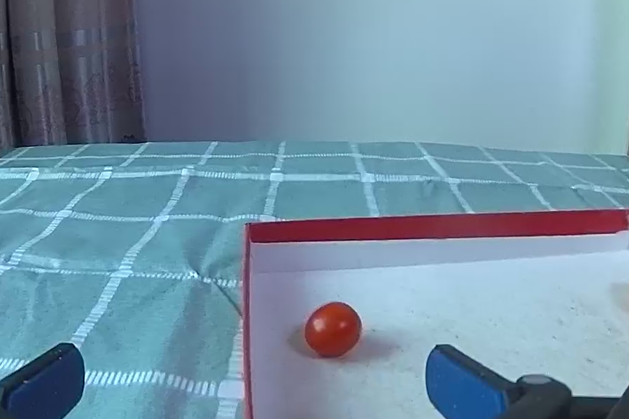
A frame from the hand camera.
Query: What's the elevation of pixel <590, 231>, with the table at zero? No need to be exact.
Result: About 2 centimeters.
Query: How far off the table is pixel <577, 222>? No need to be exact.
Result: About 3 centimeters.
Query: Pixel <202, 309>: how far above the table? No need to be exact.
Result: About 0 centimeters.
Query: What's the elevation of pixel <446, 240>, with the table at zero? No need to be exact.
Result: About 2 centimeters.
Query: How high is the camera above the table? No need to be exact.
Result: About 16 centimeters.
